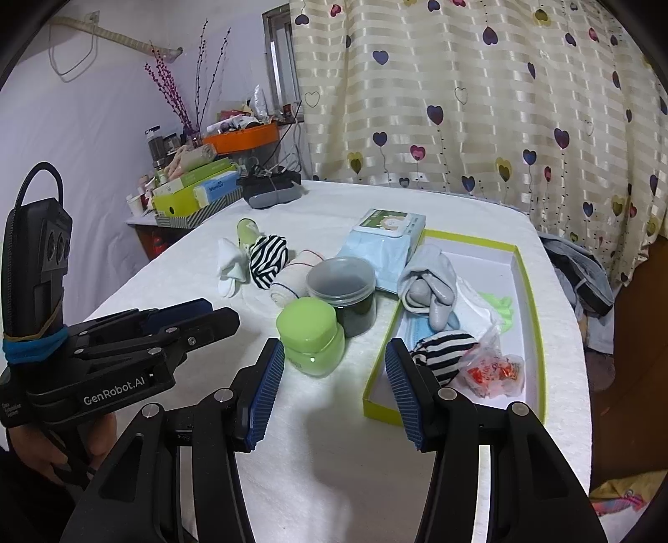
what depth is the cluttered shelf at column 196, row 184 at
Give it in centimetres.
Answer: approximately 65.0 cm
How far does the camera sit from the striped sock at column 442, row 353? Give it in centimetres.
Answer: approximately 18.6 cm
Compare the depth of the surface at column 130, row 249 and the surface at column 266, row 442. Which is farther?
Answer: the surface at column 130, row 249
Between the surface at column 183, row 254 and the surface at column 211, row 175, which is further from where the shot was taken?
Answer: the surface at column 211, row 175
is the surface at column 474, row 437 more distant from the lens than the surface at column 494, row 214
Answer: no
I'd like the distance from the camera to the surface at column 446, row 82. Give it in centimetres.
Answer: approximately 49.8 cm
